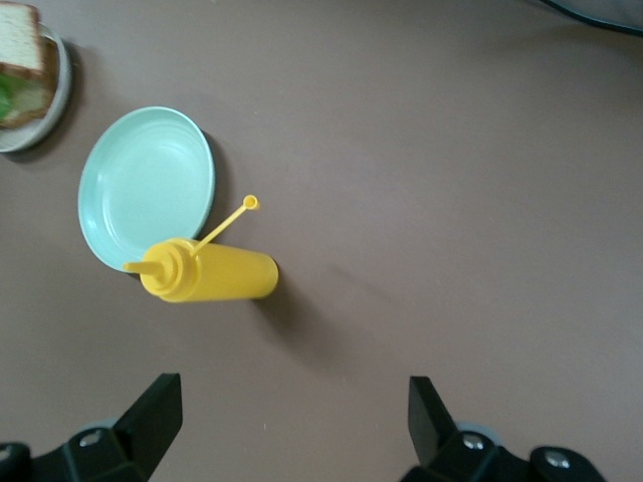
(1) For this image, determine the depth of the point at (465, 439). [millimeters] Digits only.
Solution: 104
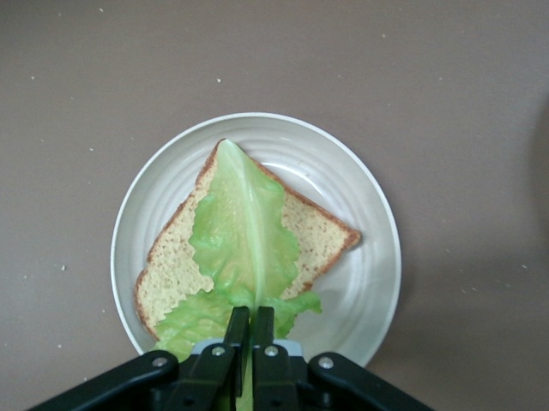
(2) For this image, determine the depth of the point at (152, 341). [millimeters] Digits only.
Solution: 223
